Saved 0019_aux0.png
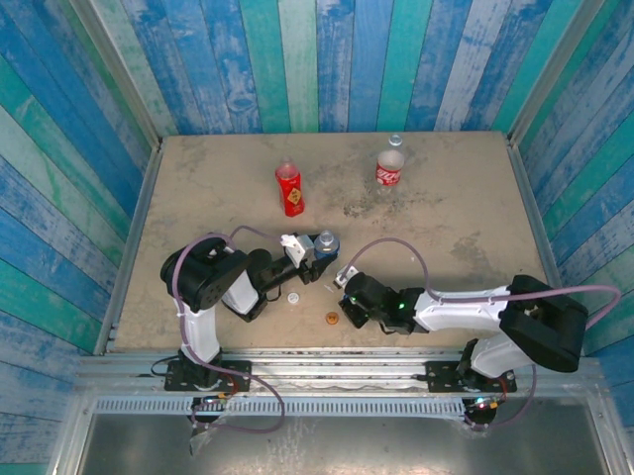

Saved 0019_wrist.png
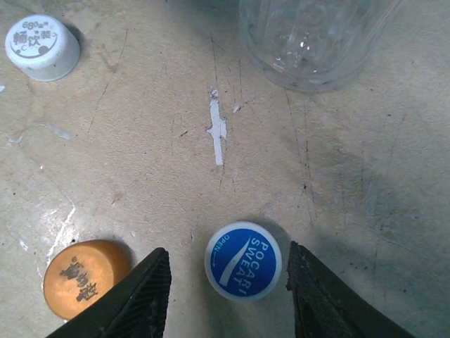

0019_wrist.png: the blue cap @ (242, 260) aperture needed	0.029 m.
